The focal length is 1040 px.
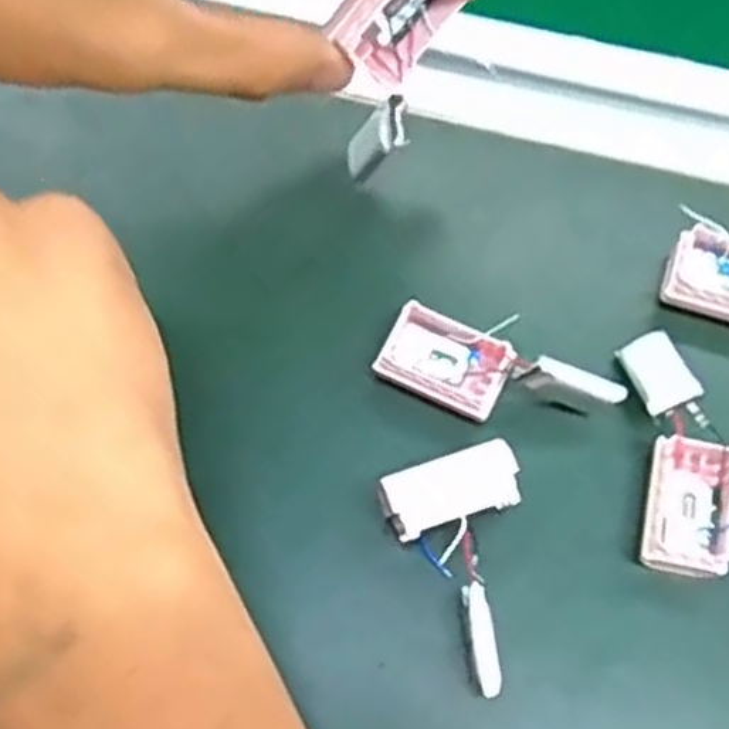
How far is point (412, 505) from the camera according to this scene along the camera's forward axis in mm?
263

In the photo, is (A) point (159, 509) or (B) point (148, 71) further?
(B) point (148, 71)

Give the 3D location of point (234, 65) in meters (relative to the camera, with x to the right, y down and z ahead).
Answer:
(-0.029, -0.065, 0.234)

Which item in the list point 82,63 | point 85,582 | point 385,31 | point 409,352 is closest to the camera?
point 85,582

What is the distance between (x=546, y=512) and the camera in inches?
11.05

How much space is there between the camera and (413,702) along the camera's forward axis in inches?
10.28

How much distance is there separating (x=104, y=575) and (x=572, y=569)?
13.8cm

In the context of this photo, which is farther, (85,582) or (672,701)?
(672,701)

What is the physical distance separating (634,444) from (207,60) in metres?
0.151

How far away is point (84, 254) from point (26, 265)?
14 mm

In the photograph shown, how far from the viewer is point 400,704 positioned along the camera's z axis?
261mm

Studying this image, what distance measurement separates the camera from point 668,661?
0.266 m

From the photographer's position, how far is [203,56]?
22.7 centimetres

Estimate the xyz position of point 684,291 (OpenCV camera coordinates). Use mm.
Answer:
(90, -20, 296)

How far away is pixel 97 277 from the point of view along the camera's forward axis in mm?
225

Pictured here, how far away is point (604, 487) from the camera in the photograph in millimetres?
283

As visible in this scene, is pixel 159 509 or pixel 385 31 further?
pixel 385 31

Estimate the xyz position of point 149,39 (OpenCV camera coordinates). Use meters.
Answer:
(-0.044, -0.065, 0.217)

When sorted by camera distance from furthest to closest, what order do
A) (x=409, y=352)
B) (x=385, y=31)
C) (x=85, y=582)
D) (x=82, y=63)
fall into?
1. (x=409, y=352)
2. (x=385, y=31)
3. (x=82, y=63)
4. (x=85, y=582)

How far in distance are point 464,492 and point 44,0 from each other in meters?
0.147

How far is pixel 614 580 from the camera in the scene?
0.896ft

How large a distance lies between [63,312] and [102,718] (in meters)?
0.082

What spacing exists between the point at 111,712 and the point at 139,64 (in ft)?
0.429
